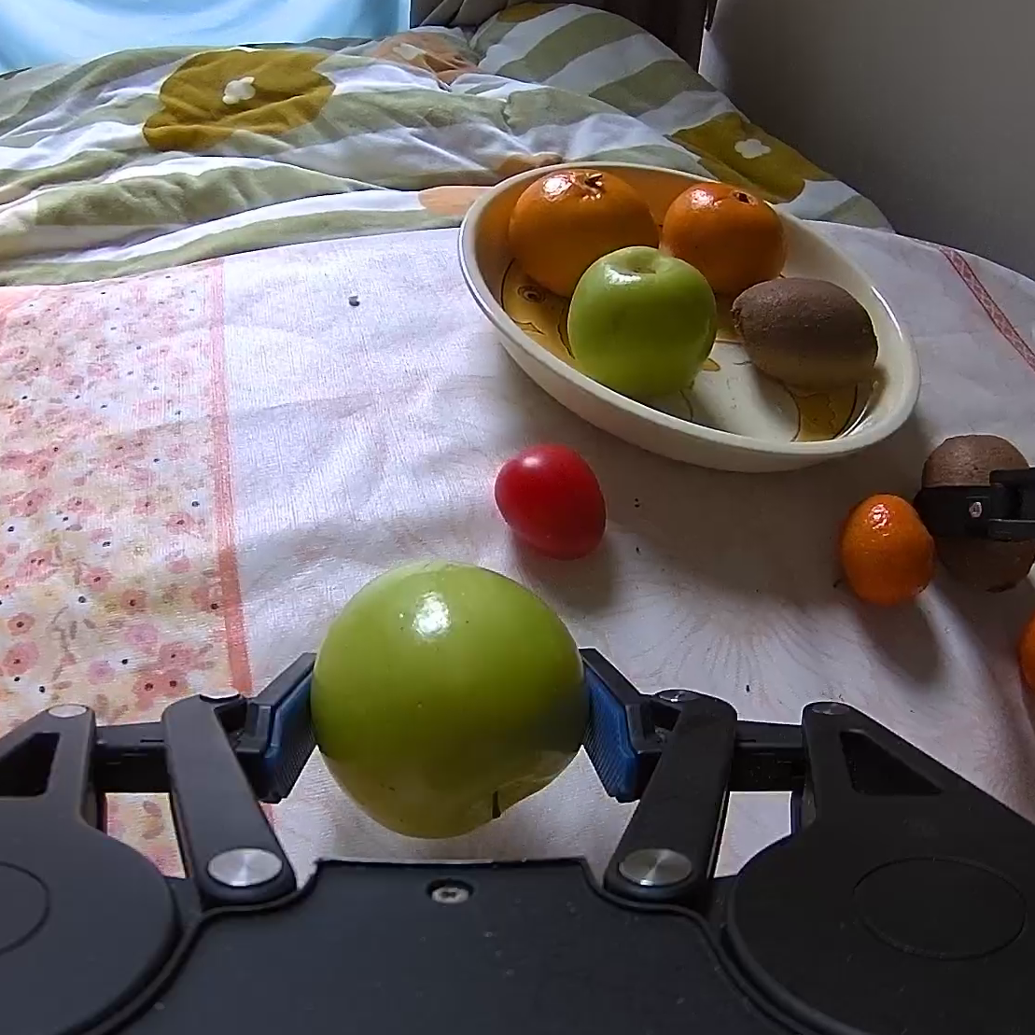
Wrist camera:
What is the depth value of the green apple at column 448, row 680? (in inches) ~4.4 inches
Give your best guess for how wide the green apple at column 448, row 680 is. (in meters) ~0.050 meters
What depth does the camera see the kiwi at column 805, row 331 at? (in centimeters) ~24.3 centimeters
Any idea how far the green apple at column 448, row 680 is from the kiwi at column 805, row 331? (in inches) ~8.5 inches
